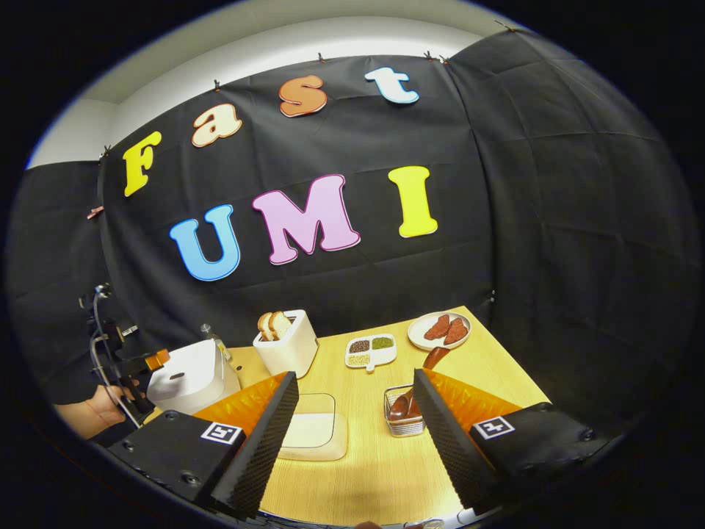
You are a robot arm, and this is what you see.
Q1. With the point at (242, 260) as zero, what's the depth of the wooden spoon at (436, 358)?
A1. Approximately -469 millimeters.

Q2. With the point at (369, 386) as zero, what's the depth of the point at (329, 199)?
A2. Approximately 300 millimeters.

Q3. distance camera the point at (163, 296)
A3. About 753 millimeters from the camera.

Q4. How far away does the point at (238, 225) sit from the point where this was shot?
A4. The camera is 822 millimeters from the point at (238, 225).

